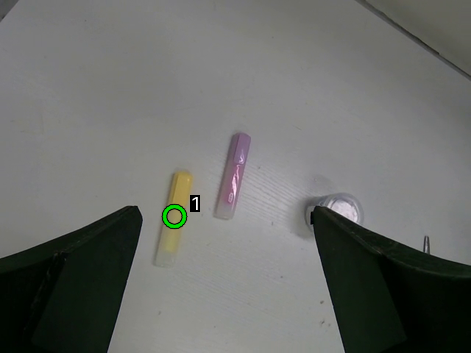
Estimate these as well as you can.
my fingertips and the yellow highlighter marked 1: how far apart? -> about 21.9 centimeters
